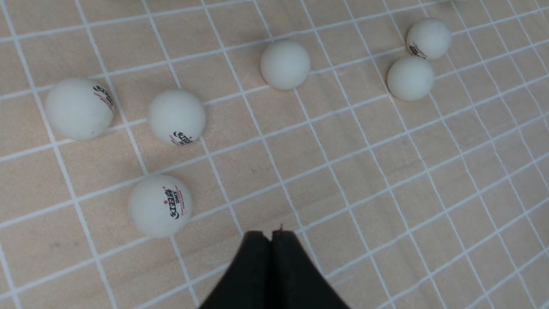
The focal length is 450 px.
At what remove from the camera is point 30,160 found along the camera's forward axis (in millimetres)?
287

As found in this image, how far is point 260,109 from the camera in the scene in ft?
1.22

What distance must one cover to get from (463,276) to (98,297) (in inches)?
12.10

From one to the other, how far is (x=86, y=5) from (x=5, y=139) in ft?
0.38

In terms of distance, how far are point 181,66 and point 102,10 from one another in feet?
0.23

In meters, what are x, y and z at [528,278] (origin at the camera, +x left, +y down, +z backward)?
(-0.244, 0.119, -0.447)

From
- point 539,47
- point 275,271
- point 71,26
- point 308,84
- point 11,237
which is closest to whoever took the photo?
point 275,271

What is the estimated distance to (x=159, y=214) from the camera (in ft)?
0.90

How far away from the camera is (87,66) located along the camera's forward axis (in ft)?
1.05

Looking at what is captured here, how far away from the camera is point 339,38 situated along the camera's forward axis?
1.411ft

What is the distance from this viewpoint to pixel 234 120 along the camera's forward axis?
35.7 cm

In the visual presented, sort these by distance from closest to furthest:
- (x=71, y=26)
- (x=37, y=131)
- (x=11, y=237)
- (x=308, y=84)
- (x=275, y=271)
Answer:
(x=275, y=271)
(x=11, y=237)
(x=37, y=131)
(x=71, y=26)
(x=308, y=84)

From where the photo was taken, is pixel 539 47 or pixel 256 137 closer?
pixel 256 137

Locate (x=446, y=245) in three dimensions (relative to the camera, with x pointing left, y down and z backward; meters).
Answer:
(-0.153, 0.081, -0.413)

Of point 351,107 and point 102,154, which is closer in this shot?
point 102,154

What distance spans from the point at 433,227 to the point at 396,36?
0.19 metres

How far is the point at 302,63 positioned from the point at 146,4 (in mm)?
132

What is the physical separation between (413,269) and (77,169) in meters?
0.28

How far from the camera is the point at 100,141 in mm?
309

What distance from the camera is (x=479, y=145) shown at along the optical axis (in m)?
0.47

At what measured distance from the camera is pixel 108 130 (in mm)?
313

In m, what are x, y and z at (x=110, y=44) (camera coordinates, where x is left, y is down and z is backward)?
(0.121, -0.081, -0.332)

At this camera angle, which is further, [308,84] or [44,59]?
[308,84]
